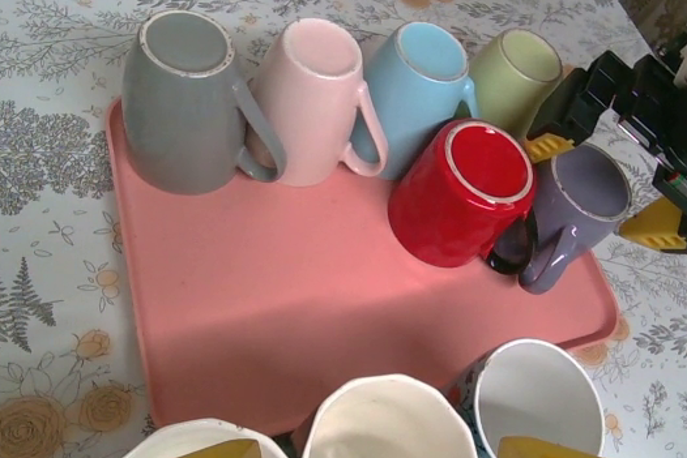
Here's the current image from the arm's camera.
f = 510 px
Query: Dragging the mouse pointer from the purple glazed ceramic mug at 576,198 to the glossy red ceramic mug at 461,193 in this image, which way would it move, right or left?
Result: left
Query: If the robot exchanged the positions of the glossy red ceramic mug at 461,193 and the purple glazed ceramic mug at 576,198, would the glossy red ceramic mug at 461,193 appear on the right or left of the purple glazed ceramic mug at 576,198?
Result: right
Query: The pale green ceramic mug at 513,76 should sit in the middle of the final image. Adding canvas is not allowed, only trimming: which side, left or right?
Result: left
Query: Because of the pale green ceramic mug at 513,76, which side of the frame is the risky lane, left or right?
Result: right
